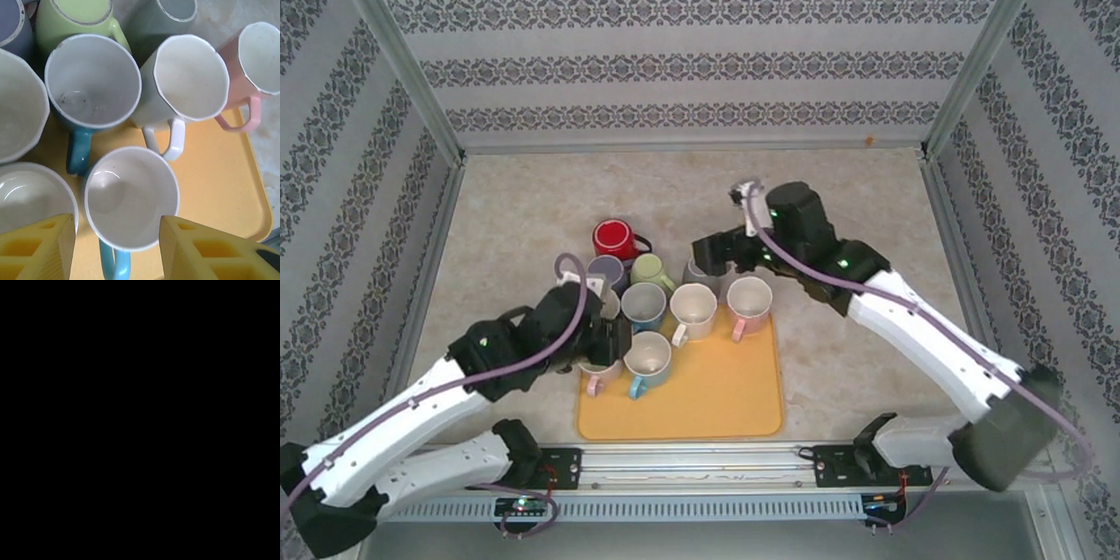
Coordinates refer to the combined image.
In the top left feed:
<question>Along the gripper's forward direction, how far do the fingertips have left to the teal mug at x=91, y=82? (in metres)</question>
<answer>0.188 metres</answer>
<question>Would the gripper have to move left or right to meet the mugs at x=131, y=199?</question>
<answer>right</answer>
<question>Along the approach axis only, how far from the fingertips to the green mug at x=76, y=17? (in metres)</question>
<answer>0.154 metres</answer>
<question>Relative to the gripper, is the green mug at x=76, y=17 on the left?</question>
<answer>yes</answer>
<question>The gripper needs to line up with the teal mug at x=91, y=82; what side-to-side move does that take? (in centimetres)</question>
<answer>left 2.9 centimetres</answer>
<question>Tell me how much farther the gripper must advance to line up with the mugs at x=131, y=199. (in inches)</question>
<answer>4.9 inches</answer>
